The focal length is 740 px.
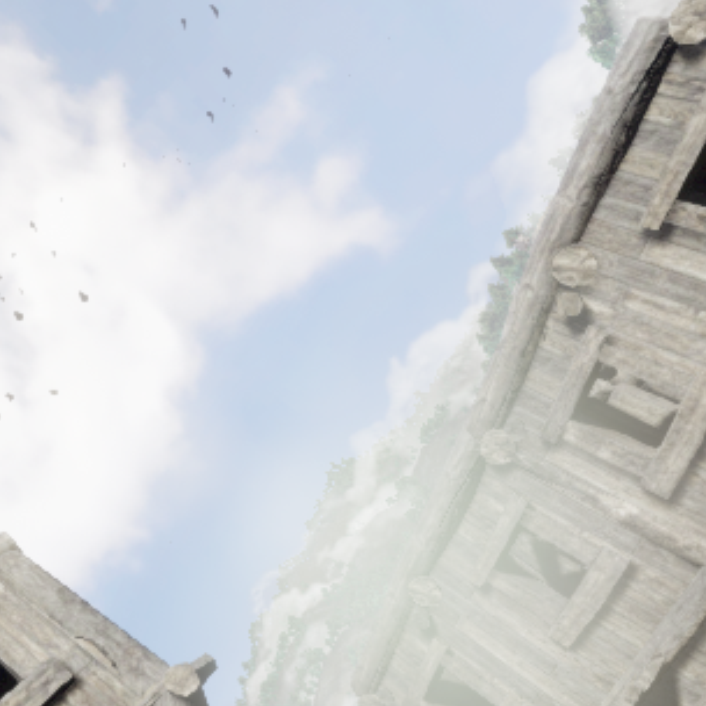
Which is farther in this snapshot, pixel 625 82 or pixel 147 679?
pixel 625 82

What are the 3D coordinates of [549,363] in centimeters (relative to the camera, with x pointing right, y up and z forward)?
(210, -21, 884)

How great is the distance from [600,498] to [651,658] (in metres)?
1.78

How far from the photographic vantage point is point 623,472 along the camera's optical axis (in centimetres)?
849

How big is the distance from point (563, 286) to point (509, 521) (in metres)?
2.73

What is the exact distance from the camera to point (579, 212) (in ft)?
27.9

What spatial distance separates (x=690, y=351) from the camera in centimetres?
810

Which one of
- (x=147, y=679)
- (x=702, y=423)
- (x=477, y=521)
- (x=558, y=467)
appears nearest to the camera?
(x=147, y=679)

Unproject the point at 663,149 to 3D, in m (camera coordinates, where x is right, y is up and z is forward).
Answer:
(2.84, 1.81, 8.14)

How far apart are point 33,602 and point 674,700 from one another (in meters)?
7.01

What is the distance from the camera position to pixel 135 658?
252 inches

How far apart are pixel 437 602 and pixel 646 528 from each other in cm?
280

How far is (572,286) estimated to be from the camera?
858 centimetres

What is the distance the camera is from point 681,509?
323 inches

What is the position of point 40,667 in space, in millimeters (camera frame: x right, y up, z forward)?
(-2947, -2969, 6279)

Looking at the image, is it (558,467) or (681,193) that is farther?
(558,467)

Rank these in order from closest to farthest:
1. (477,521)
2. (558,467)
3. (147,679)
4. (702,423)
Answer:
(147,679), (702,423), (558,467), (477,521)

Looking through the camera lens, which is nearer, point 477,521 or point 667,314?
point 667,314

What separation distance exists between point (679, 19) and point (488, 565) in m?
5.82

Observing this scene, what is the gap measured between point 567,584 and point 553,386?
3750 mm

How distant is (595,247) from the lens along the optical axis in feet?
27.9

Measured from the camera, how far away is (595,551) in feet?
28.4

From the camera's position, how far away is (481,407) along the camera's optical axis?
924 centimetres
